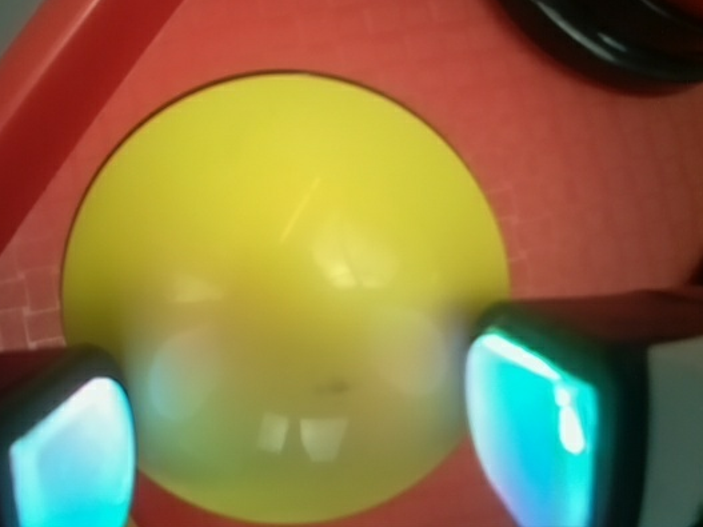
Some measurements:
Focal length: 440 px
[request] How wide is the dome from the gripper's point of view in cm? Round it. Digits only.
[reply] 6
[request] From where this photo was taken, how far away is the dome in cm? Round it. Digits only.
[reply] 6
